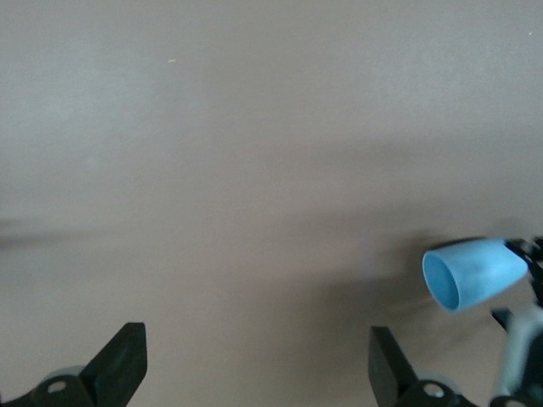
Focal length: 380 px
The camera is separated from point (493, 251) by 43.5 centimeters.
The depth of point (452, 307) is 43.7 centimeters.
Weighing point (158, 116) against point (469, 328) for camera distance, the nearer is point (158, 116).
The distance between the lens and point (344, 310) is 50.6 centimeters.
